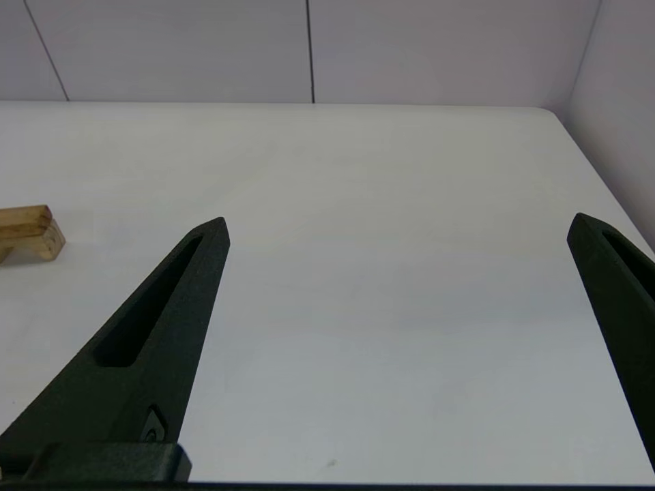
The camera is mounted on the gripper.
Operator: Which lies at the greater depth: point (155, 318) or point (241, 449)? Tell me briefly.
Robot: Point (241, 449) lies farther out.
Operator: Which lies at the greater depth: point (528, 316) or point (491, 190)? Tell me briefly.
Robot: Point (491, 190) lies farther out.
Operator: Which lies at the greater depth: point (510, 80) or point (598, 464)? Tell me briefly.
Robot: Point (510, 80) lies farther out.
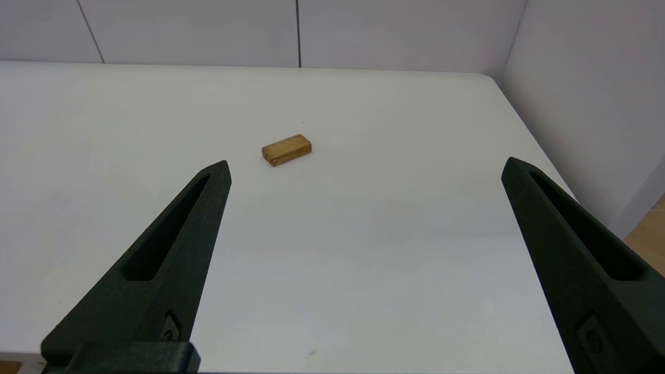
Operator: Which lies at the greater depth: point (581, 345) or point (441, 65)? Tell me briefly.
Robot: Point (441, 65) lies farther out.
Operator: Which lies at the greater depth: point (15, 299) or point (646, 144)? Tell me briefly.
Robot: Point (646, 144) lies farther out.
